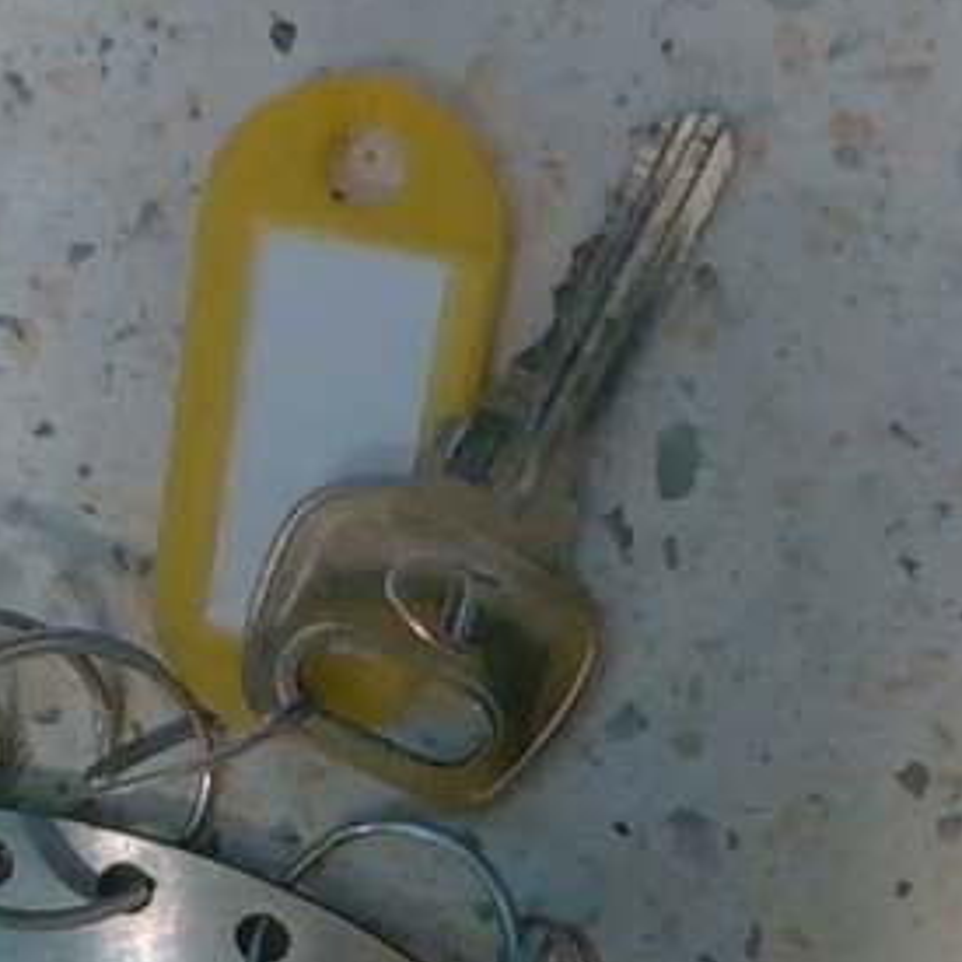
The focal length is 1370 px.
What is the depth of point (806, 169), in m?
0.095
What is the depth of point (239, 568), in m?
0.103
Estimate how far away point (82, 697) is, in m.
0.107
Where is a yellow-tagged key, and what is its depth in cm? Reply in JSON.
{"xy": [351, 204], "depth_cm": 9.8}
